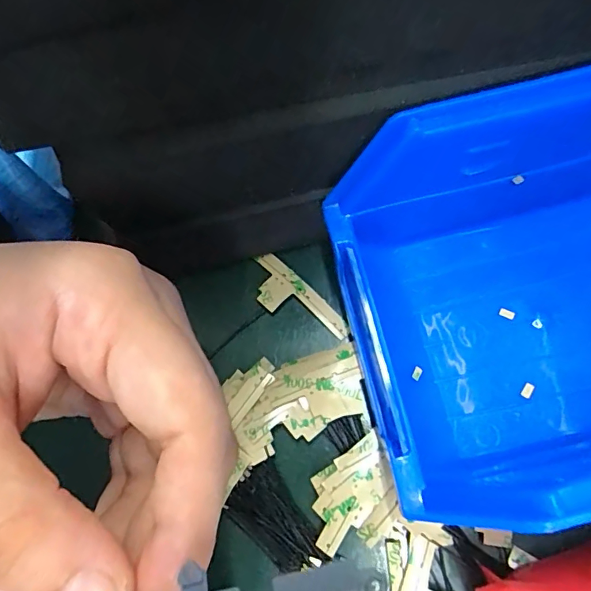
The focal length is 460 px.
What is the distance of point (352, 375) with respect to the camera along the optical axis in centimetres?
17.2

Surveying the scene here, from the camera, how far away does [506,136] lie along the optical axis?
13.6 centimetres

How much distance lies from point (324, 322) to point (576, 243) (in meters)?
0.10

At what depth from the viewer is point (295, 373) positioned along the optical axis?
0.18 meters

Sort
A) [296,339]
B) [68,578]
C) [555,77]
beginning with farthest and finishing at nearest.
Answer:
[296,339]
[555,77]
[68,578]

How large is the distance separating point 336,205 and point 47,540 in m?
0.12

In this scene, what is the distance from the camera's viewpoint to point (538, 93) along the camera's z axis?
12.6 cm

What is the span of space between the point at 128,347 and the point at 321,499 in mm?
94

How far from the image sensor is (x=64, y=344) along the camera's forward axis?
0.335ft

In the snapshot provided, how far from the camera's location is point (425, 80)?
0.13 meters

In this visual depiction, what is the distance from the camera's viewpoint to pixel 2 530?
0.282 ft

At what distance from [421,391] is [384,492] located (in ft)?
0.12

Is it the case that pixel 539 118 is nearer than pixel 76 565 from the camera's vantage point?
No

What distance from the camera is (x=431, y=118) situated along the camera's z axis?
0.426 ft

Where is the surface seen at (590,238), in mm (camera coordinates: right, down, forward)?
(117, -22, 181)

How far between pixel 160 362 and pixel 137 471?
44 mm

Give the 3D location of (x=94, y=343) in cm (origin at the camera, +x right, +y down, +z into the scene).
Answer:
(-4.5, 1.1, 10.2)

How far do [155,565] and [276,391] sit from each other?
0.08 m

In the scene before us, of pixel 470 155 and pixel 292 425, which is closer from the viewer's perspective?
pixel 470 155

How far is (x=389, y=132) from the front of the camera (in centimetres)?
13.3

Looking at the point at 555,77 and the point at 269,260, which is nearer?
the point at 555,77

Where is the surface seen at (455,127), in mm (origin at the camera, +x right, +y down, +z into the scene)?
(46, -48, 131)

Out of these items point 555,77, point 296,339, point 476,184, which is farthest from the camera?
point 296,339
